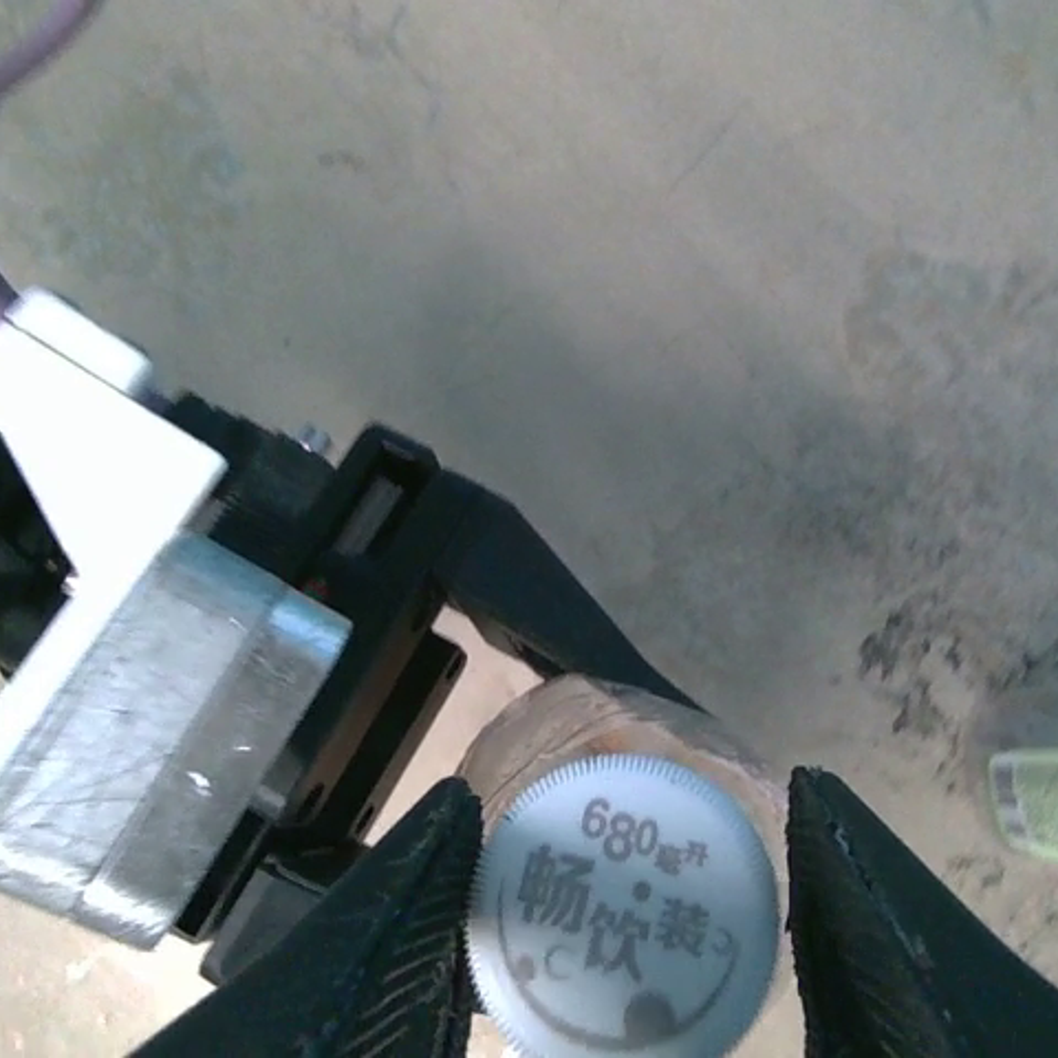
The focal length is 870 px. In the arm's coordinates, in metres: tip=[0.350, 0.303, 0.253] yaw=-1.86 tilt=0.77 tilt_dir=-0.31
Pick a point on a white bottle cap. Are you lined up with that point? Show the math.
White bottle cap: at (624, 904)
Spot straight below the gripper: (635, 818)
Gap right in the picture ≈ -0.001 m
Gap up in the picture ≈ -0.007 m
Picture right, in the arm's axes = (cos(yaw), sin(yaw)) = (cos(-1.86), sin(-1.86)) = (-0.285, -0.958)
Picture up, in the arm's axes = (-sin(yaw), cos(yaw)) = (0.958, -0.285)
Move = gap right × picture right + gap up × picture up = -0.001 × (-0.285, -0.958) + (-0.007) × (0.958, -0.285) = (-0.006, 0.003) m
Goal = tip + move = (0.350, 0.303) + (-0.006, 0.003) = (0.344, 0.306) m
Length of the move = √((-0.006)² + 0.003²) = 0.007 m
Lined up (within 0.02 m)? 0.007 < 0.02, so yes
